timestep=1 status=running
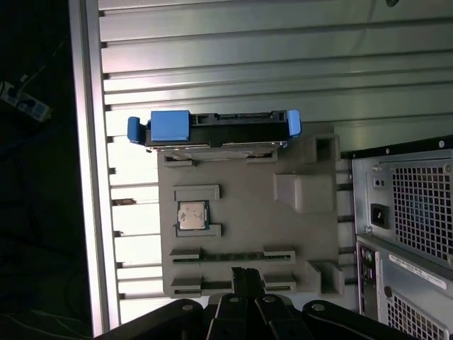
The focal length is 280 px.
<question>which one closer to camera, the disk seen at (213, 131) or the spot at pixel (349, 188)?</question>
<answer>The disk seen at (213, 131)</answer>
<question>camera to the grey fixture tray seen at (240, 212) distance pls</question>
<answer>34.1 cm</answer>
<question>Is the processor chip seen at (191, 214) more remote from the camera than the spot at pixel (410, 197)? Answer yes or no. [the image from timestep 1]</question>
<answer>Yes</answer>
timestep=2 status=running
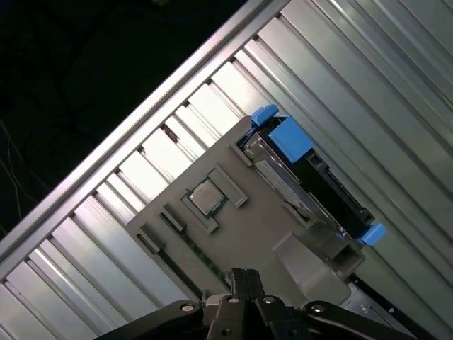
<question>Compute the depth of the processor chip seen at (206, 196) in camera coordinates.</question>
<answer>33.0 cm</answer>
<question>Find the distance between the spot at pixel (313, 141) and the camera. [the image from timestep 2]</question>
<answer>34.8 cm</answer>
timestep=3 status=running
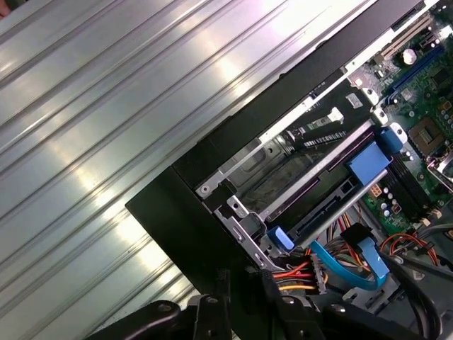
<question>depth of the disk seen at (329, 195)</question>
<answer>19.7 cm</answer>
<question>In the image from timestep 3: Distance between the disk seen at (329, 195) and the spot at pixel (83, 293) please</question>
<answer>29.8 cm</answer>
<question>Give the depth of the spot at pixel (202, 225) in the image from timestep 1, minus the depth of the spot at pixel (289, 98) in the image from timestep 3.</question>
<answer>15.7 cm</answer>
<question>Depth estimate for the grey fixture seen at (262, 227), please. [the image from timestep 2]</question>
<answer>34.0 cm</answer>
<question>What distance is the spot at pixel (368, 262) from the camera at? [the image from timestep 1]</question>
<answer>31.1 cm</answer>
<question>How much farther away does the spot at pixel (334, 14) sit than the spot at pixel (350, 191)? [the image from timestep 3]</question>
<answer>17.0 cm</answer>
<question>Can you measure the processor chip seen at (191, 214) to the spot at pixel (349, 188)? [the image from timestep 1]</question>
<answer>19.9 cm</answer>
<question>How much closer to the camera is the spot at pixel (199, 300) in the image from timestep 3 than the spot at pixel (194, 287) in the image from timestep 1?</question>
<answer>21.2 cm</answer>
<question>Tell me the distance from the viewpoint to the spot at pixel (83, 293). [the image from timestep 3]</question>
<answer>32.3 cm</answer>
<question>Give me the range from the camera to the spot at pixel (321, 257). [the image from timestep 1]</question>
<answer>34.3 cm</answer>
